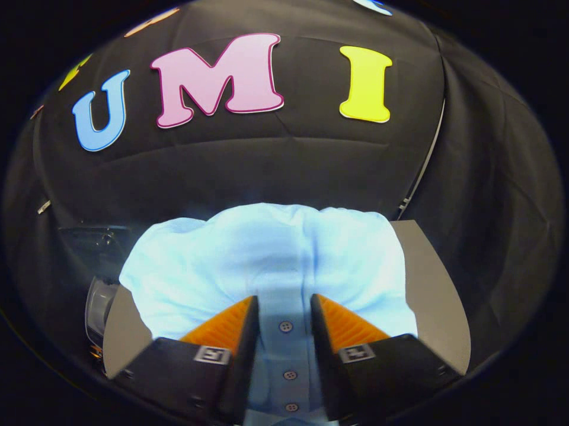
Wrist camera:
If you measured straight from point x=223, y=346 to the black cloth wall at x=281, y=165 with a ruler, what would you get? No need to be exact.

52 cm

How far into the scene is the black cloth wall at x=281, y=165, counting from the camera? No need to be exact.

54 cm

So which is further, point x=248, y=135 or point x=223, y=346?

point x=248, y=135

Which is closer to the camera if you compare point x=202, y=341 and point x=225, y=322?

point x=202, y=341

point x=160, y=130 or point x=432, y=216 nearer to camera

point x=160, y=130

